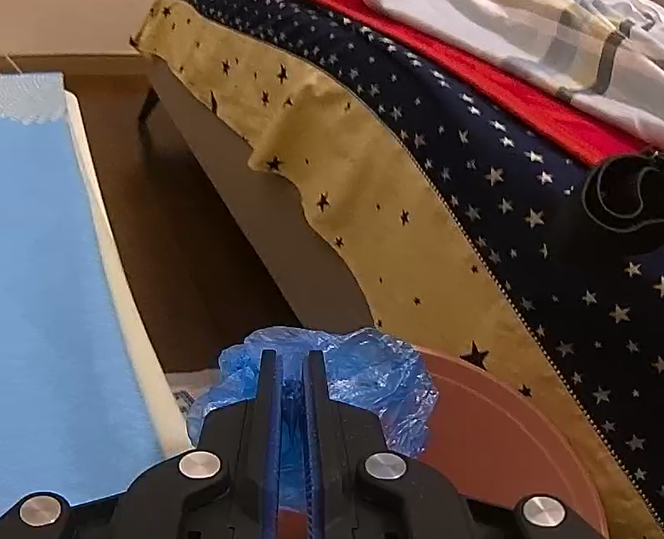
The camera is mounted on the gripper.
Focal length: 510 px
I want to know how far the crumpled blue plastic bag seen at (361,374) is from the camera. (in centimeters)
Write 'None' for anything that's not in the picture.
Roughly 14.2 centimetres.
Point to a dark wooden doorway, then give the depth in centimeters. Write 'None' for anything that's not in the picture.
None
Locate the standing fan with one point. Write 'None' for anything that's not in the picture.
None
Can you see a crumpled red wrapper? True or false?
False.
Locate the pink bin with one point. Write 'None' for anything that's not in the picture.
(510,444)
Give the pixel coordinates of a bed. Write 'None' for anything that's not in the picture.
(585,278)
